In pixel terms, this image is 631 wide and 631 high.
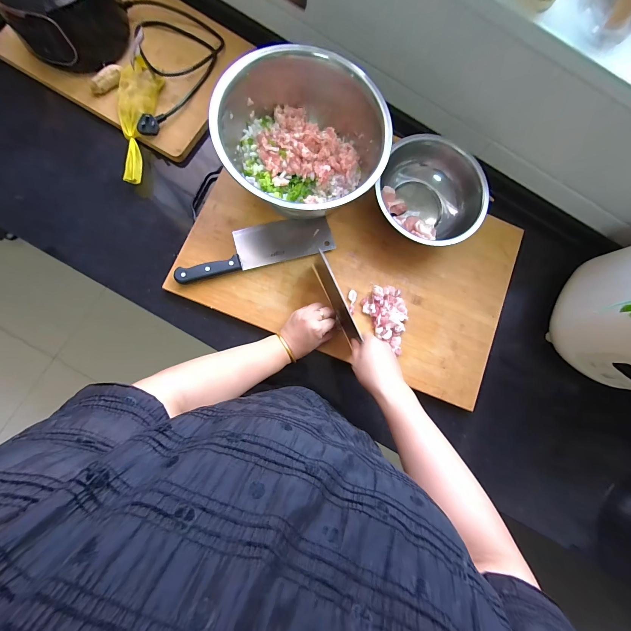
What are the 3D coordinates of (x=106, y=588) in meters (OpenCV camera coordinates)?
(-0.085, 0.111, 0.111)

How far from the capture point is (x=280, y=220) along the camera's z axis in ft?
1.680

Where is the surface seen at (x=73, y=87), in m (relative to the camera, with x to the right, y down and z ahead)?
(-0.454, -0.428, 0.515)

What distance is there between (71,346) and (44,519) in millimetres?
1411

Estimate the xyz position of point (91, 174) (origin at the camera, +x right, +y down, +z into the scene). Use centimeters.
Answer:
(-41.3, -26.0, 50.5)

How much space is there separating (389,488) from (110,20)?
83.2cm

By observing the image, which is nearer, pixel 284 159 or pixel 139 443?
pixel 139 443

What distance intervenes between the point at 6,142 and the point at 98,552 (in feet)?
2.376

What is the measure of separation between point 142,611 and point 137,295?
46.9 cm

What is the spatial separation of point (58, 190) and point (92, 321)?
95.2cm

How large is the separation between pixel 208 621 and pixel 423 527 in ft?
0.452

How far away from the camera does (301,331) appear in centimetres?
42.0

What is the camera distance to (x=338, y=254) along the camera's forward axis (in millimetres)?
512

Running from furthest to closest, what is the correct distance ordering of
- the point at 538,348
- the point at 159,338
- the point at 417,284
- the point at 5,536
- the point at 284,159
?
the point at 159,338 > the point at 538,348 > the point at 417,284 > the point at 284,159 > the point at 5,536

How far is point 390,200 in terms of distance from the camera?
52.6cm

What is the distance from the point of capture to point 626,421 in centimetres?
60.6

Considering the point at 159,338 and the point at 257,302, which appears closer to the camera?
the point at 257,302

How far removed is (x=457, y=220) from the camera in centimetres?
51.4

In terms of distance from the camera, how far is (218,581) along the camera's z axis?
125 millimetres

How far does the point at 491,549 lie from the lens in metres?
0.256

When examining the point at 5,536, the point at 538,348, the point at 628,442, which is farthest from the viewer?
the point at 538,348

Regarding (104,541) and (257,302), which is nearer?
(104,541)

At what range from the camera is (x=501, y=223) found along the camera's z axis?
0.553 m
